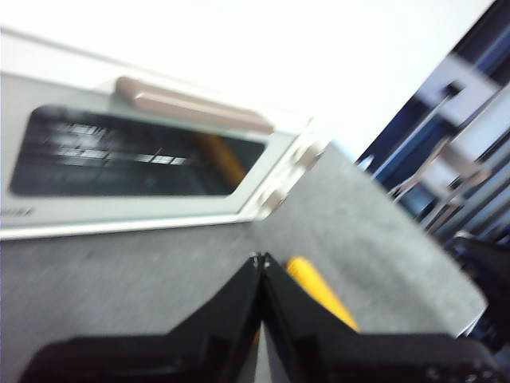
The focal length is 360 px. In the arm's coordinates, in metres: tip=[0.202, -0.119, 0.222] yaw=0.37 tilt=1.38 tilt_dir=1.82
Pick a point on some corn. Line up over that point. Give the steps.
Corn: at (319, 290)
Where the gripper would land: below the image
Error right in the image ~ 0.193 m
Error up in the image ~ 0.219 m
Image right, in the arm's axes = (cos(yaw), sin(yaw)) = (cos(0.37), sin(0.37)) = (0.932, 0.362)
Image up, in the arm's axes = (-sin(yaw), cos(yaw)) = (-0.362, 0.932)
Move = error right * image right + error up * image up = 0.193 * (0.932, 0.362) + 0.219 * (-0.362, 0.932) = (0.101, 0.274) m
Goal = tip + move = (0.202, -0.119) + (0.101, 0.274) = (0.303, 0.155) m
Distance to move = sqrt(0.101**2 + 0.274**2) = 0.292 m
Lined up before the move (within 0.02 m)? 0.292 >= 0.02, so no
